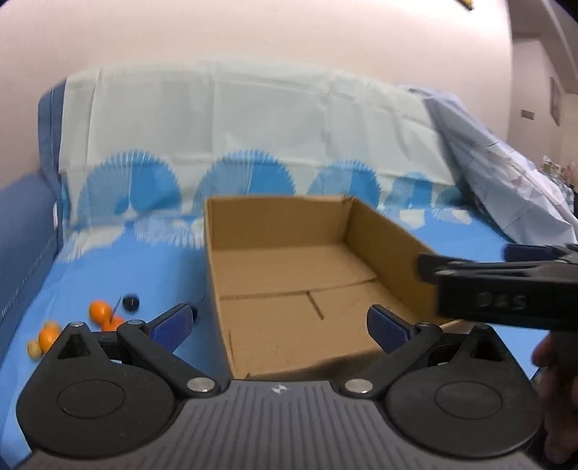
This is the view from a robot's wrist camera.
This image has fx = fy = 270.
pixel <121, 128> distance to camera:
51.5cm.
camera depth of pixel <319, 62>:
77.5cm.
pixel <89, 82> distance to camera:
45.2cm.
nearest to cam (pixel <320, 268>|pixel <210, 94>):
Pixel <320, 268>.
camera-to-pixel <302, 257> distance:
49.0cm.
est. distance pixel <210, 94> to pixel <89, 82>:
33.4cm.
